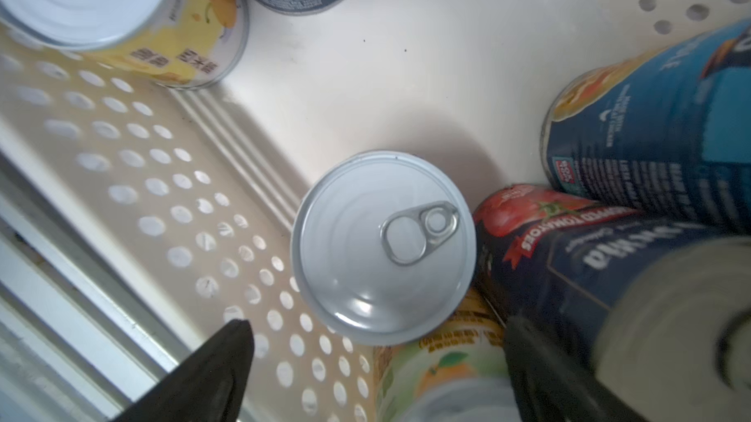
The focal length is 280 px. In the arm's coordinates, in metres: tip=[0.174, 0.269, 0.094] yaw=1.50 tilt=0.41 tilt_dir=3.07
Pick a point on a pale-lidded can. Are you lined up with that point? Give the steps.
Pale-lidded can: pixel (441, 377)
Going straight down, the gripper lands at: (381, 304)
Error right in the image ≈ 0.021 m
Error up in the image ≈ -0.015 m
Image right, in the arm's axes = (cos(yaw), sin(yaw)) = (cos(1.50), sin(1.50)) = (0.071, 0.997)
Image up, in the arm's axes = (-sin(yaw), cos(yaw)) = (-0.997, 0.071)
Move = error right × image right + error up × image up = 0.021 × (0.071, 0.997) + (-0.015) × (-0.997, 0.071) = (0.016, 0.020) m
Target = tip + move = (0.174, 0.269) + (0.016, 0.020) = (0.190, 0.289) m
Length of the move = √(0.016² + 0.020²) = 0.026 m
Lined up (within 0.02 m)? 0.026 ≥ 0.02, so no
